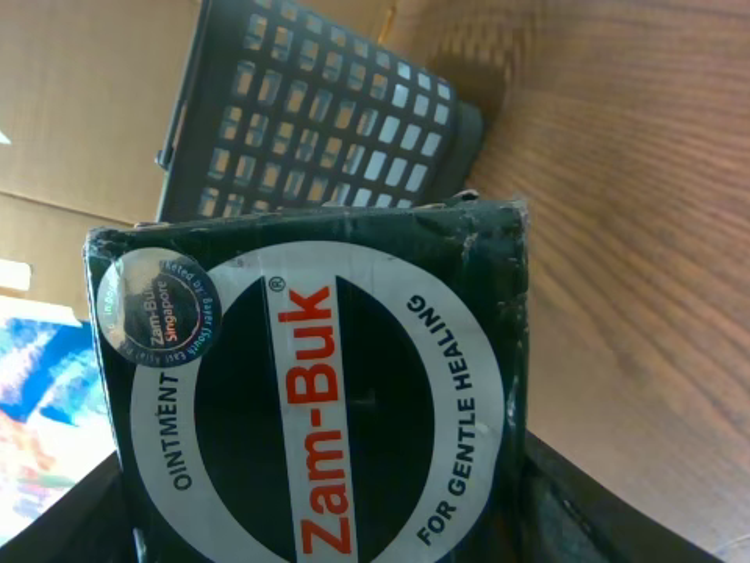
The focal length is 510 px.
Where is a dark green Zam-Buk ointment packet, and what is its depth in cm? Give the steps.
Location: (310, 335)
Edge pixels: (106, 390), (525, 380)
Size in pixels = √((525 − 106)² + (390 − 380)²) = 419 px
Physical size ≈ 5.7 cm
Distance = focal length × physical size ÷ size in pixels = 510 × 5.7 ÷ 419 = 6.9 cm
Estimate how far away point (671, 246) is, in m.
0.276
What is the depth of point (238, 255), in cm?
6.7
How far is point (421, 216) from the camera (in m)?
0.066
